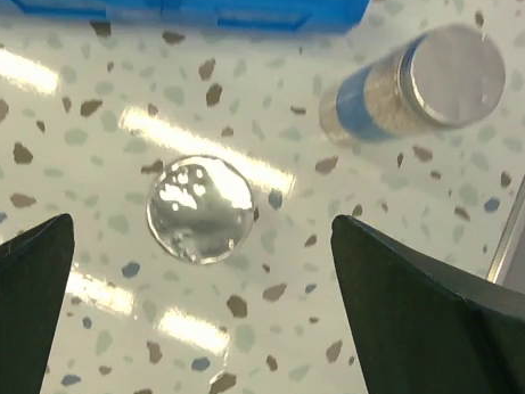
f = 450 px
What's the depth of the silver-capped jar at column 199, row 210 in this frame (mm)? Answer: 234 mm
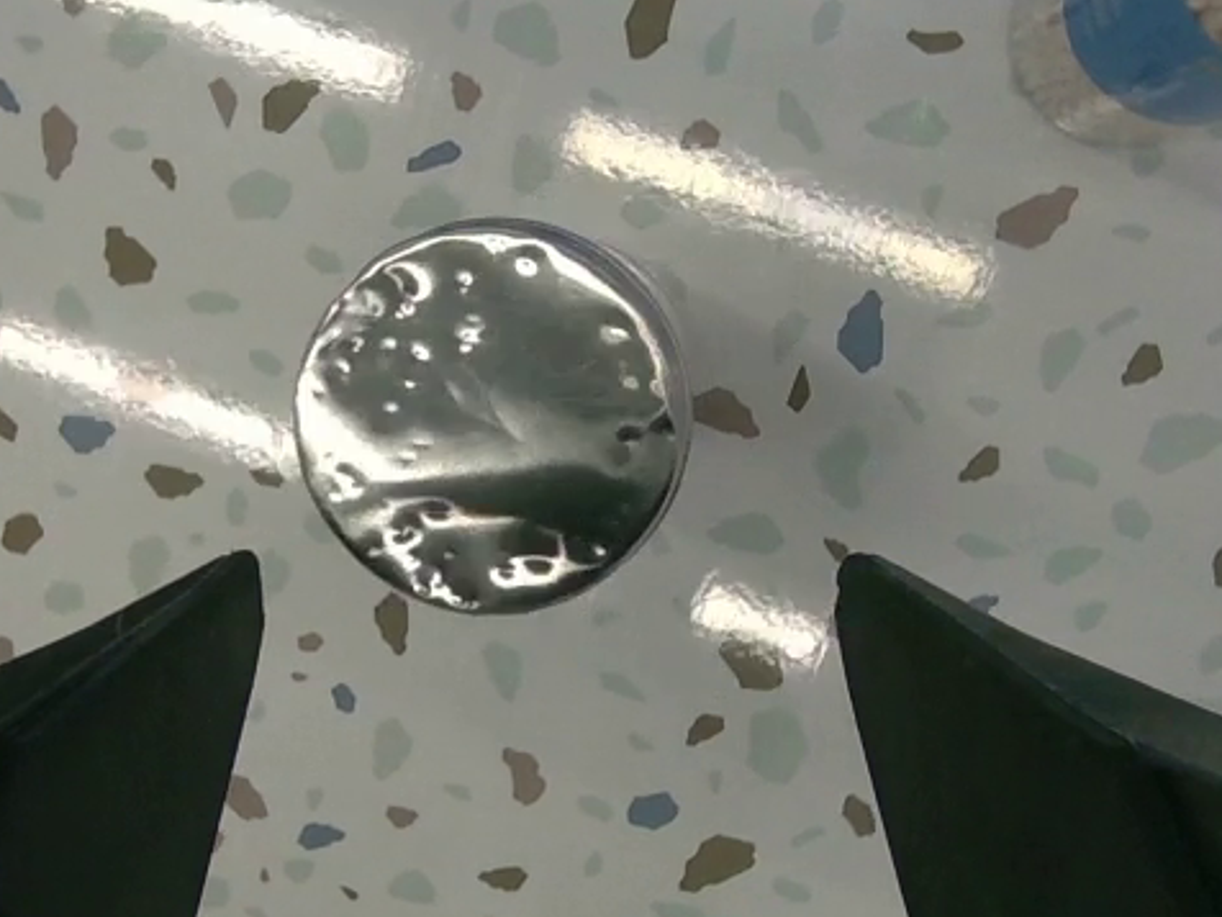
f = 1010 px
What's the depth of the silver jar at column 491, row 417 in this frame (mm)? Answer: 142 mm
